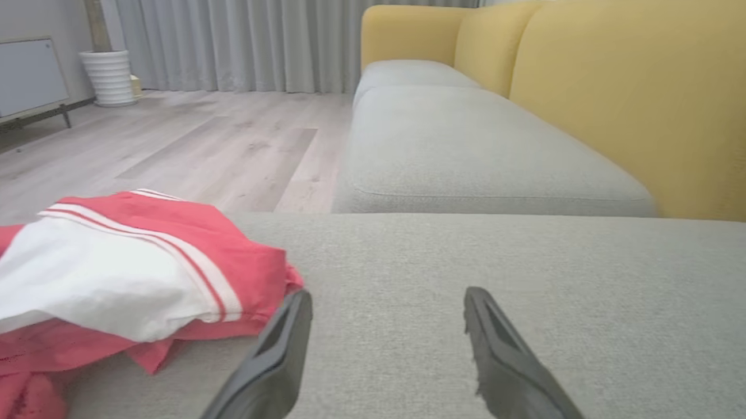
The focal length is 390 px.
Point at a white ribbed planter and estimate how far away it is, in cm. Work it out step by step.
Location: (109, 69)
Edges: (91, 81), (130, 74)
Size in the image = sqrt((130 - 91)^2 + (81 - 74)^2) = 40 px
True size ≈ 27.6 cm
Distance from the camera = focal length * true size / size in the image = 390 * 27.6 / 40 = 269.1 cm
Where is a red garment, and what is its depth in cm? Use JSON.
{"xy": [2, 378], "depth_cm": 19.6}
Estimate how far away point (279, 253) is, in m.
0.271
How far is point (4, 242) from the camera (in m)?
0.227
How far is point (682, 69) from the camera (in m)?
0.661
